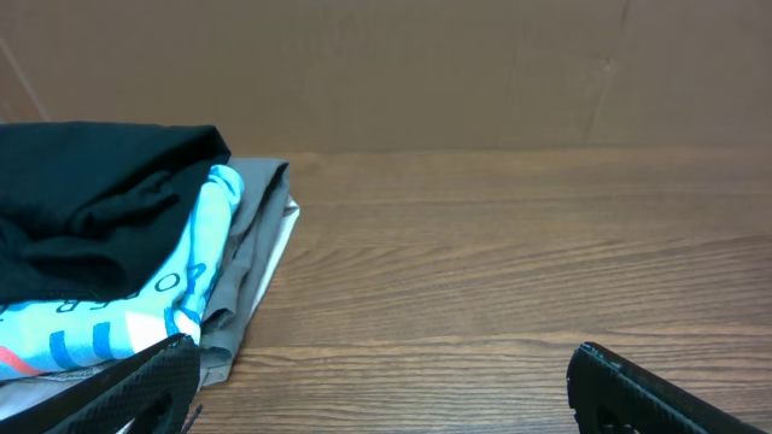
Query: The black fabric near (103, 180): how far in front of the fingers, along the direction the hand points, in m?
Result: 0.183 meters
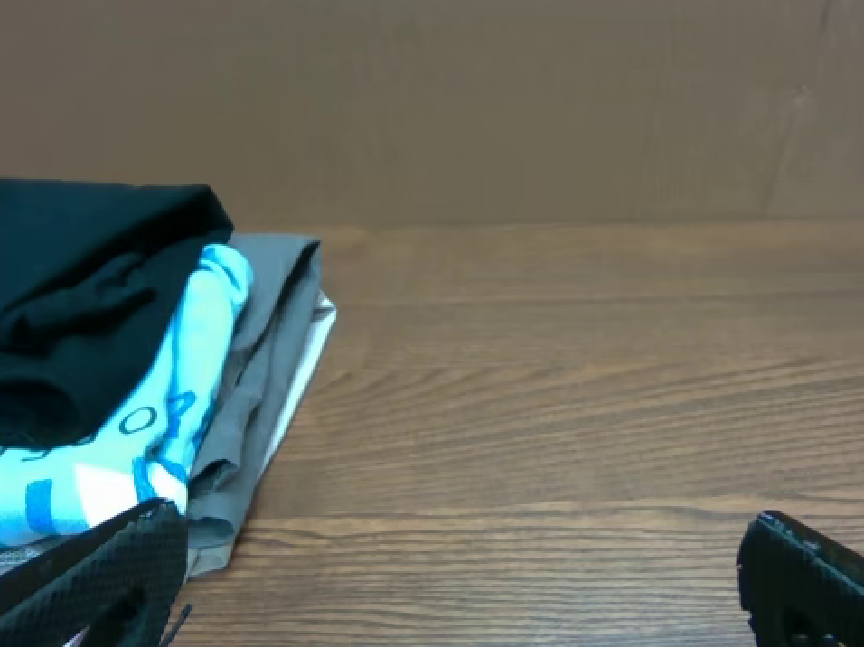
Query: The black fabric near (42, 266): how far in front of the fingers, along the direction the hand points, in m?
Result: 0.183 meters
